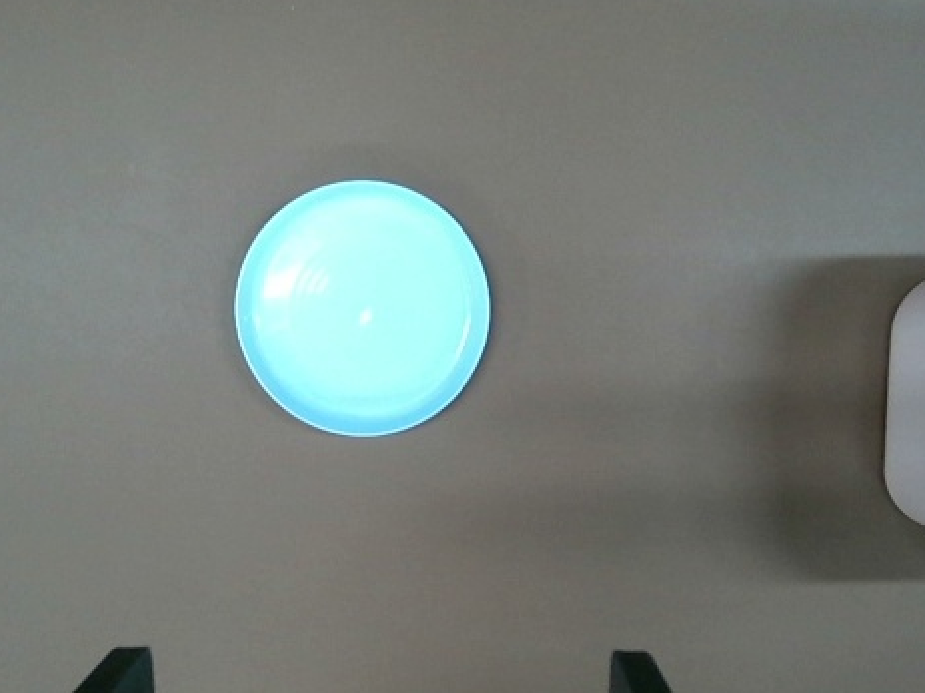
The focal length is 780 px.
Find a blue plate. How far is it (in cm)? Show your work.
Position in the image: (364, 288)
Endpoints: (363, 180), (363, 436)
Apparent size = 436 - 180 = 256 px
Physical size ~ 18.7 cm
Distance from the camera = focal length * physical size / apparent size = 780 * 18.7 / 256 = 57.0 cm
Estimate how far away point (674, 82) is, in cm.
57.6
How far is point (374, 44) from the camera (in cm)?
56.5
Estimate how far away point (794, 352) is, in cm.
59.9
